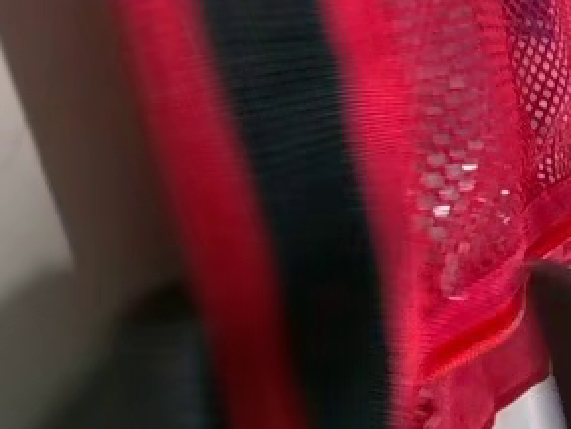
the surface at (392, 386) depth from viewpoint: 8.6 cm
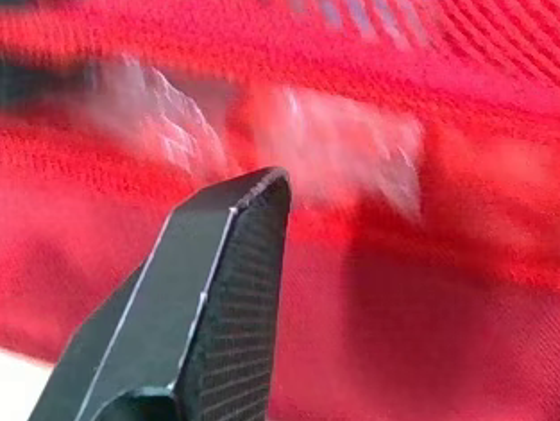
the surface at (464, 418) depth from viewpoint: 12.1 cm
